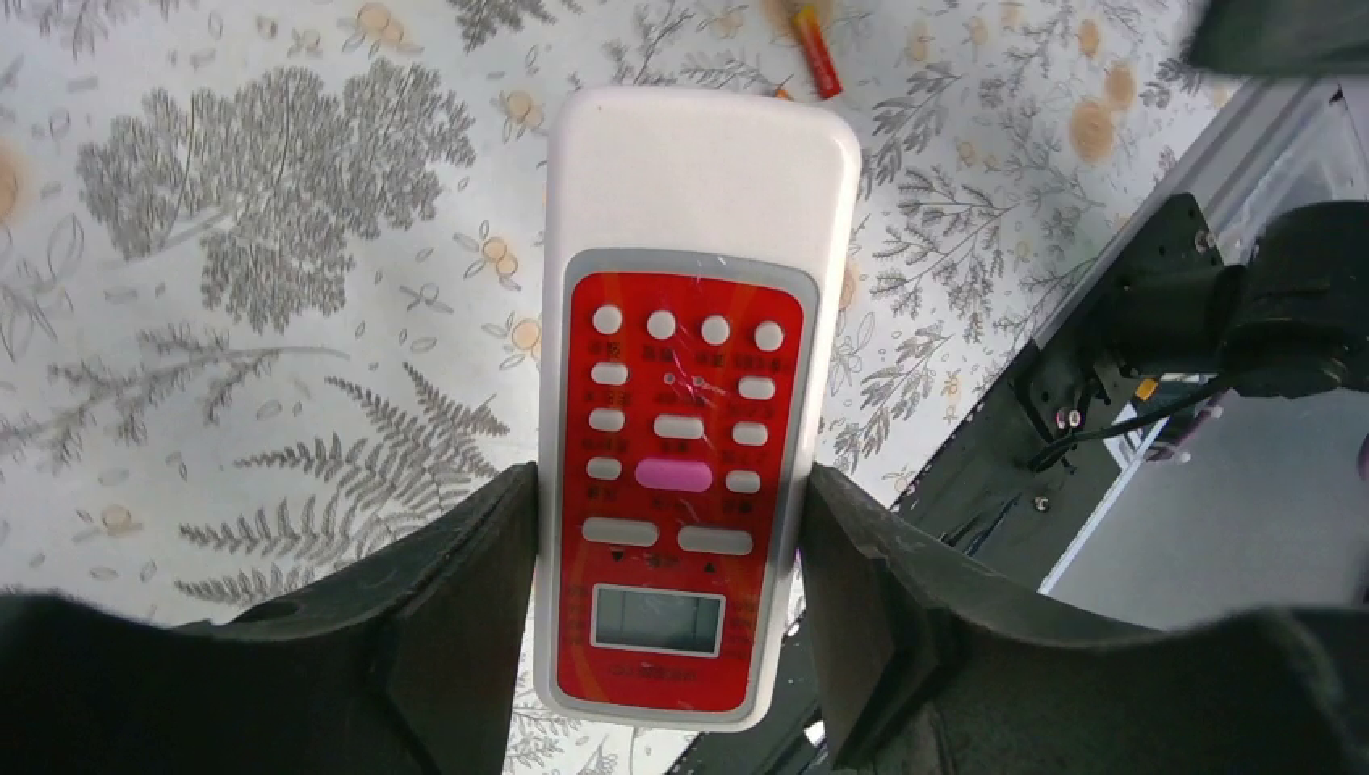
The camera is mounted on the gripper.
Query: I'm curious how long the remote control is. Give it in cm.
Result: 12.7cm
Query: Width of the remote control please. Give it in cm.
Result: 5.1cm
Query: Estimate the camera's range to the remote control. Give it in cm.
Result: 11.6cm
